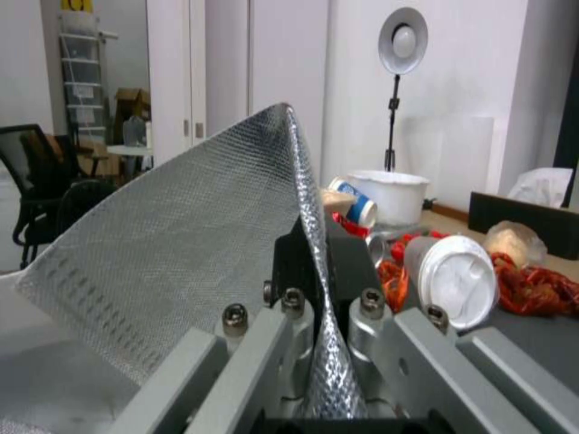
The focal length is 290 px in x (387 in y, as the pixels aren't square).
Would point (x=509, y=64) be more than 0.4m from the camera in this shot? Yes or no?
yes

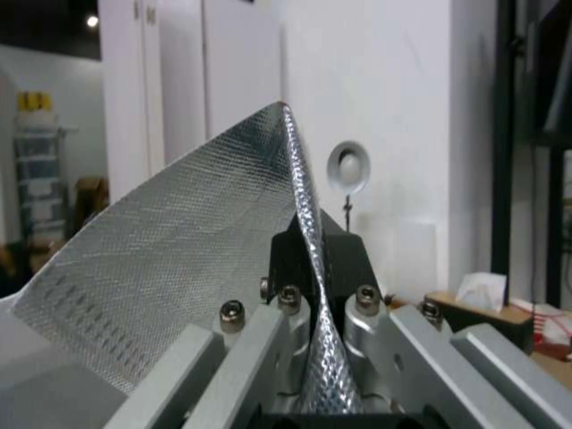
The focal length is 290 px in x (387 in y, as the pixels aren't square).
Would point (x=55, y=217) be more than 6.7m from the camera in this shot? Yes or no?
no

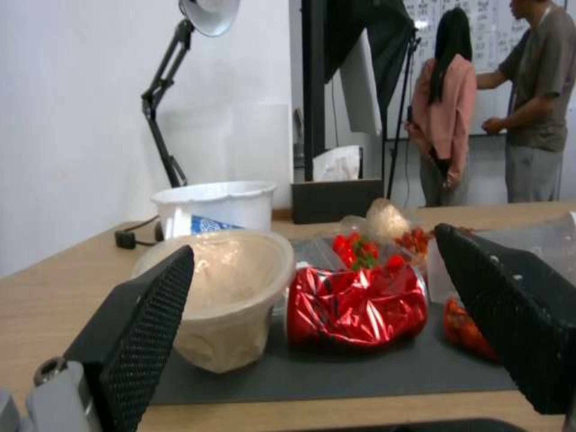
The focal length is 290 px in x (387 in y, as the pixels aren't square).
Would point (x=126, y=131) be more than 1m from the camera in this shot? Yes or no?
no

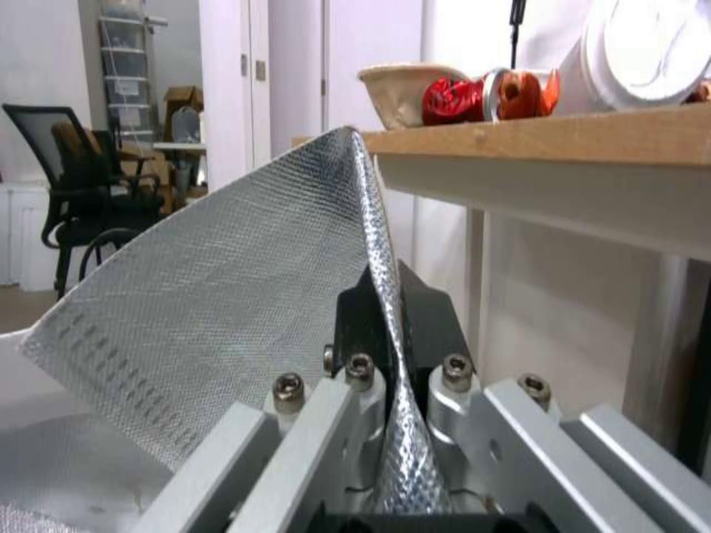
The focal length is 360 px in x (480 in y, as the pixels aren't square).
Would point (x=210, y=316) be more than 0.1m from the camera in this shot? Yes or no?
yes

